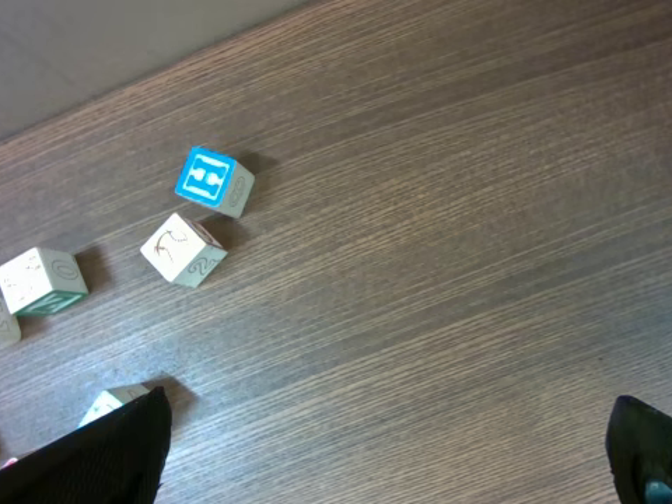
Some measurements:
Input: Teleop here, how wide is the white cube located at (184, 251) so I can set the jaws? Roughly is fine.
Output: 4 cm
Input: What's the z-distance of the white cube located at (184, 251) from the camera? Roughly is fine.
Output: 26 cm
